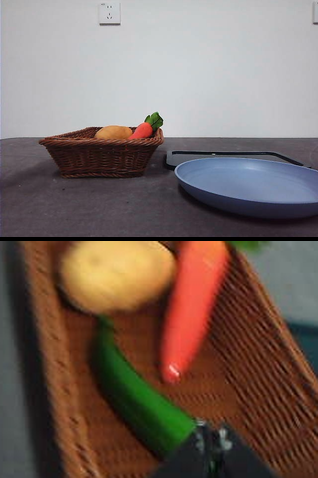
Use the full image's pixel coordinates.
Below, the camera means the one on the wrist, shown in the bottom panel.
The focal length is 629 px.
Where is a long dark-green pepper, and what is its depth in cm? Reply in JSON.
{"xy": [136, 395], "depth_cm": 40.3}
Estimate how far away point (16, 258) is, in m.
0.510
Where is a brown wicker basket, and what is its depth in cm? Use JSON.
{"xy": [295, 402], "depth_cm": 44.3}
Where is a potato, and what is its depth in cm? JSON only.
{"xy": [115, 268], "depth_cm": 45.6}
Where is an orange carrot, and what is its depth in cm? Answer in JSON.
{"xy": [190, 301], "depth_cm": 47.7}
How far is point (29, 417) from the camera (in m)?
0.400
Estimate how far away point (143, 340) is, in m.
0.485
